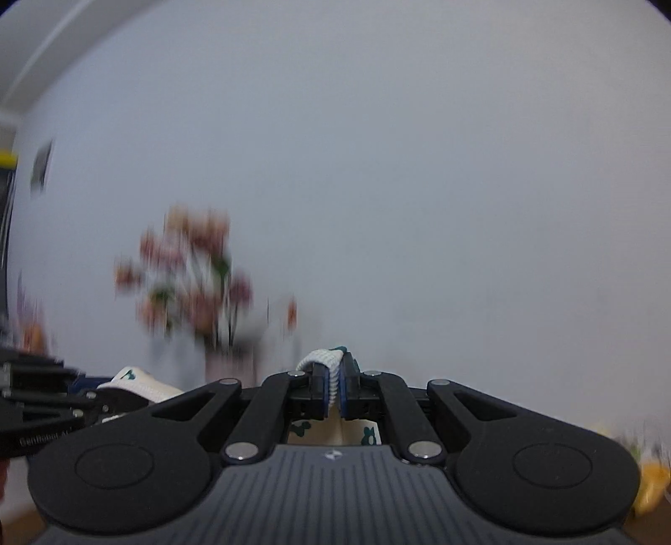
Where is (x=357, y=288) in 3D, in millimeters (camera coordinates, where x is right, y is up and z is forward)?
(51, -9, 694)

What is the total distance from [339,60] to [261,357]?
787 millimetres

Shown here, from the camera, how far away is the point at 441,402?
78mm

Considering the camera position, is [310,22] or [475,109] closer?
[475,109]

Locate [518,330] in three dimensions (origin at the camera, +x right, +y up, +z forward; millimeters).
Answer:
(404, -102, 604)

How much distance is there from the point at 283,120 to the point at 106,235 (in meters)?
0.764

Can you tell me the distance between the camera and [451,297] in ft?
2.109

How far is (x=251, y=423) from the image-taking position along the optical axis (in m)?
0.067

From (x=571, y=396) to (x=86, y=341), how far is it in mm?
1653

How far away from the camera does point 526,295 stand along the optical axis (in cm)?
59.6

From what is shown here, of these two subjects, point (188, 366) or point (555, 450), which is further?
point (188, 366)

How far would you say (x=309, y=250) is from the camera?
716 millimetres

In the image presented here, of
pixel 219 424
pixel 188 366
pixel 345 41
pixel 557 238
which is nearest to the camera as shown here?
pixel 219 424

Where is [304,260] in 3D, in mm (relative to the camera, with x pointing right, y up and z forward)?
(-70, 55, 720)

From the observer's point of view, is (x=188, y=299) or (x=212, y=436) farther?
(x=188, y=299)

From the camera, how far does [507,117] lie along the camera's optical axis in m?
0.560

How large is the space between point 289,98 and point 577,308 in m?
0.867

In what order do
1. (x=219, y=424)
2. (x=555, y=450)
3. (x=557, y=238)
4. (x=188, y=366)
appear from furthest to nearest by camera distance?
1. (x=188, y=366)
2. (x=557, y=238)
3. (x=219, y=424)
4. (x=555, y=450)

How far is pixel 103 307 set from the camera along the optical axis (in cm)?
93.3

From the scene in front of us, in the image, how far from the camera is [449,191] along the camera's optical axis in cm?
62.6

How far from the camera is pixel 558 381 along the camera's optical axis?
57.6 cm

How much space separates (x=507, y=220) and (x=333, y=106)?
18.96 inches

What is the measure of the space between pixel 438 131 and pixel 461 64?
0.659 feet
